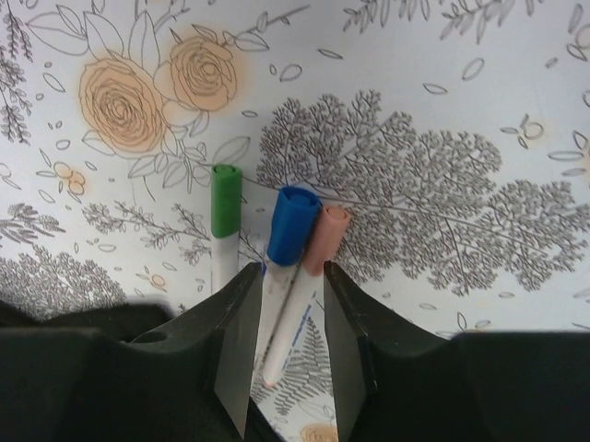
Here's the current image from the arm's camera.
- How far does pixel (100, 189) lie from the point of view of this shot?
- 6.8 in.
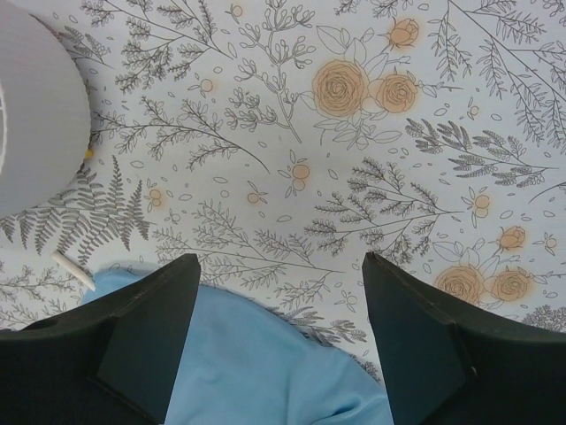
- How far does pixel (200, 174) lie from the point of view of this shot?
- 10.6 in.
